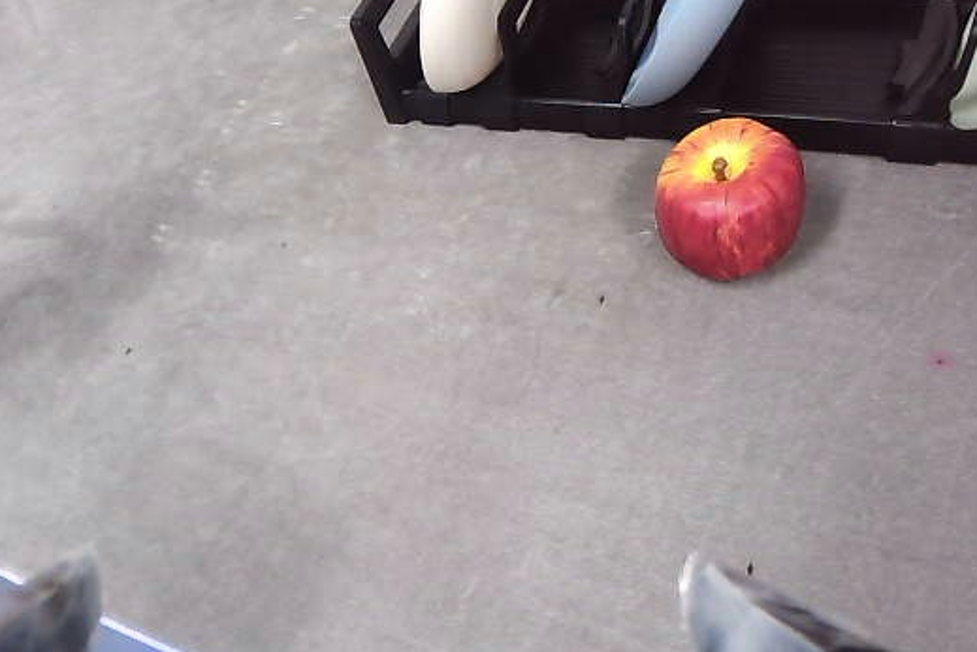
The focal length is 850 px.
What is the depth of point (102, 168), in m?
0.66
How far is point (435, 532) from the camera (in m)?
0.42
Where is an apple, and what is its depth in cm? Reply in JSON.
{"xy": [729, 185], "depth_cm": 39.4}
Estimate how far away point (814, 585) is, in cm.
35.6
